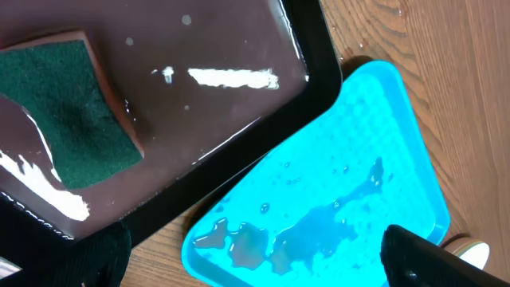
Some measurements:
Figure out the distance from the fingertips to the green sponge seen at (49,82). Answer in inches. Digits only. 5.8
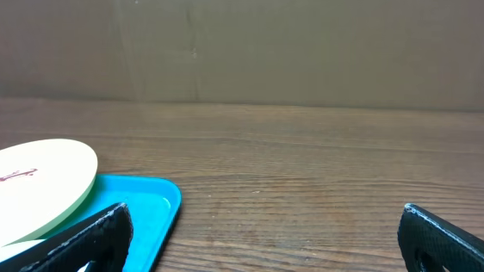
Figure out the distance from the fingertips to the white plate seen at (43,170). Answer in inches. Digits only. 16.3
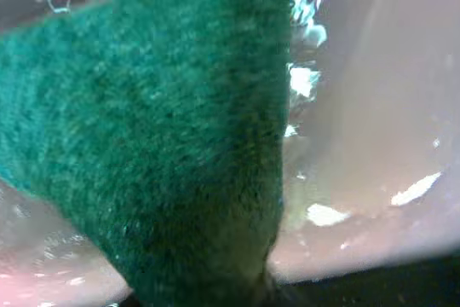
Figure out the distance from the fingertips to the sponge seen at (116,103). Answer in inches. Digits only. 2.4
